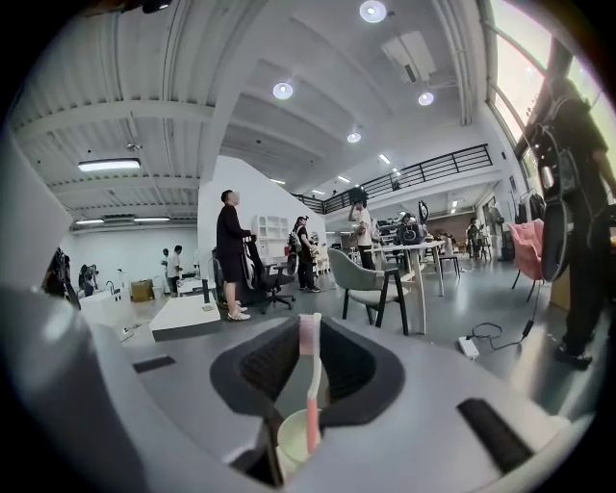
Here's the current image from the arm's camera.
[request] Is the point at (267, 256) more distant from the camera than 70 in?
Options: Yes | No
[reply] Yes
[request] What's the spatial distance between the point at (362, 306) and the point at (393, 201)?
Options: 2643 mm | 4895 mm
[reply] 4895 mm
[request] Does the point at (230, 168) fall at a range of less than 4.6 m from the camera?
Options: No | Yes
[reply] Yes
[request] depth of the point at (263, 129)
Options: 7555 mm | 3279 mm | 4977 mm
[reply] 4977 mm
